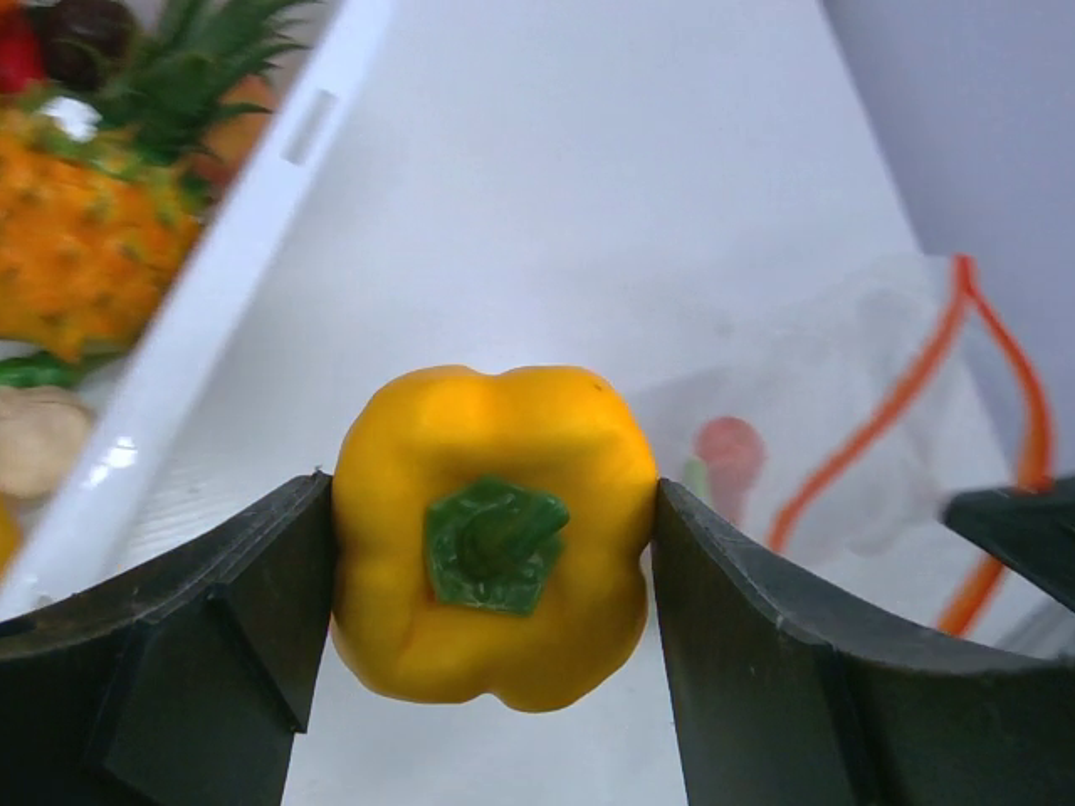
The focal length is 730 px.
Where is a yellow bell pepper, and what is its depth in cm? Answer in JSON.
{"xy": [494, 474], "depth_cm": 13.2}
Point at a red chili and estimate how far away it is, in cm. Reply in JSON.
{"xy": [10, 51], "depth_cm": 33.6}
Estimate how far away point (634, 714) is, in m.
0.462
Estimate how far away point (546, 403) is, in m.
0.134
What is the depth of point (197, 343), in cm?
24.2
